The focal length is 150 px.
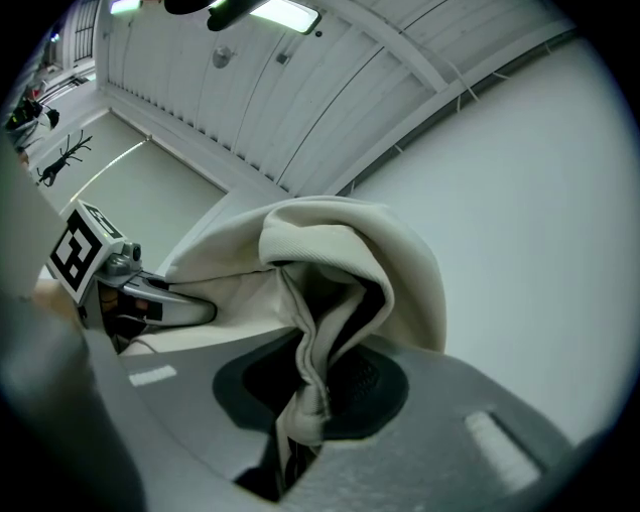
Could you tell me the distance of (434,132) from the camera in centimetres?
74.6

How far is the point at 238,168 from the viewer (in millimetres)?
1539

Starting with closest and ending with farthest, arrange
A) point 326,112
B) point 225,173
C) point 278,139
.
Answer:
point 326,112 → point 278,139 → point 225,173

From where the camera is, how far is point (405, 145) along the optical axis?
99.6 centimetres

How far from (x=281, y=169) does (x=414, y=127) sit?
1399 mm

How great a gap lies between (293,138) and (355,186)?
79.5 cm

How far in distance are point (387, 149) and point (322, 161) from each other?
0.677 metres

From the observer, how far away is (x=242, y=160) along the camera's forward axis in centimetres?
159.5

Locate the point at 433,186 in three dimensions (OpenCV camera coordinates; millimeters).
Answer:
(524, -316, 570)

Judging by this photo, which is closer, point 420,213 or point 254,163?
point 420,213

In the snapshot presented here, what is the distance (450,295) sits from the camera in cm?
33.0

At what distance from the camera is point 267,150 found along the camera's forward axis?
145.2cm

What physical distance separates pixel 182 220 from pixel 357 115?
1.927 metres

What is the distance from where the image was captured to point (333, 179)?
5.105 ft

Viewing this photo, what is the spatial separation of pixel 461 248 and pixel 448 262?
0.197 ft

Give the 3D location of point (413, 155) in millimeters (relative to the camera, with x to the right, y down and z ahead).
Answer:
(646, -688, 838)

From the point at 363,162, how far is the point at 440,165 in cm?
70.3

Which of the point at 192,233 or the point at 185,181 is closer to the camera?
the point at 192,233

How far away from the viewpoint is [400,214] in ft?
2.235

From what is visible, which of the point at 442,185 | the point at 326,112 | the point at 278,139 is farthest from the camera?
the point at 278,139

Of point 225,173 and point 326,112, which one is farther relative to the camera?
point 225,173

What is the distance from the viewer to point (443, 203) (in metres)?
0.488

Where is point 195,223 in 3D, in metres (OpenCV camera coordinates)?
(-1.296, -0.336, 1.305)
